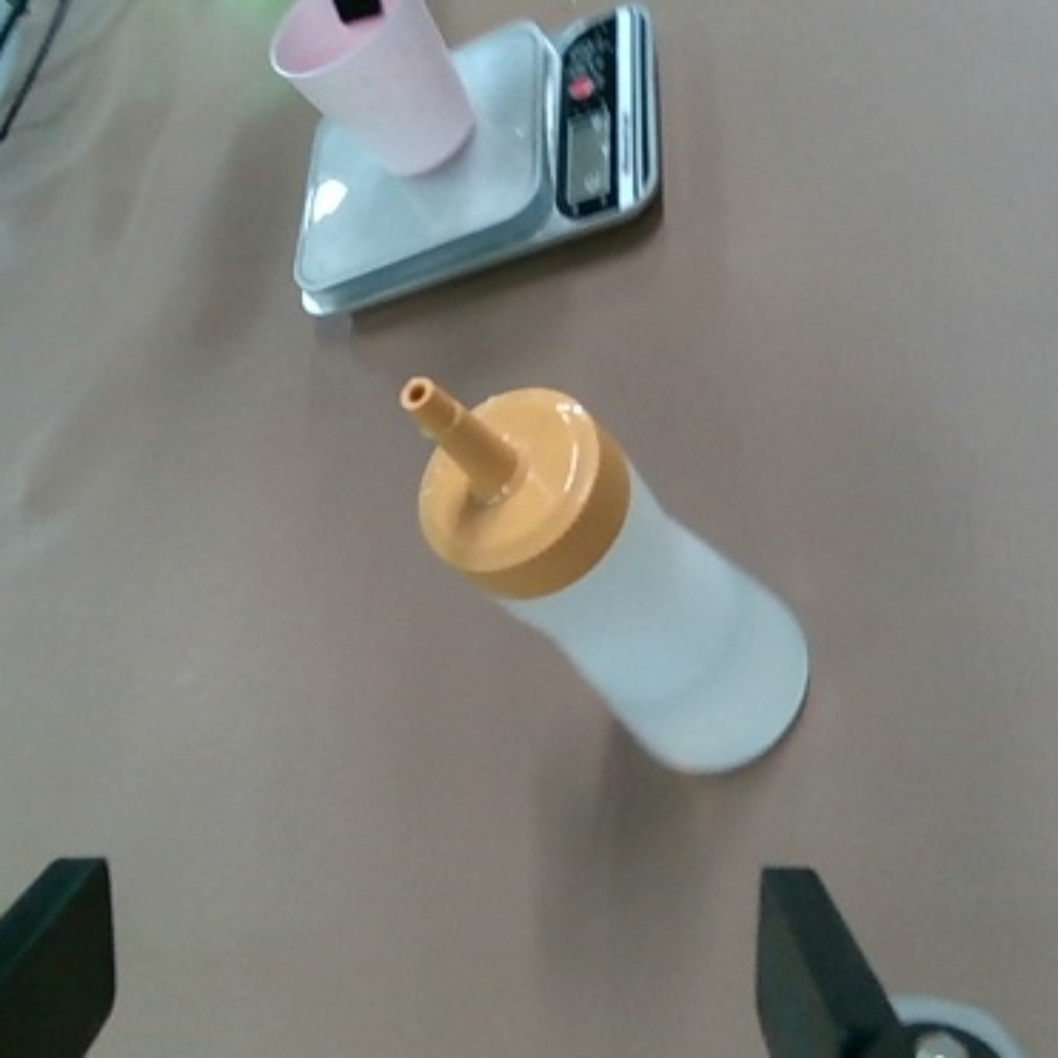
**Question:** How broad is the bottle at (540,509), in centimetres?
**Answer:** 5 cm or so.

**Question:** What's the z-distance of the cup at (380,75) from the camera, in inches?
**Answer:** Roughly 20 in.

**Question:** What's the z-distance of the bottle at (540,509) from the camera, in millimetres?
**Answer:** It's roughly 267 mm from the lens.

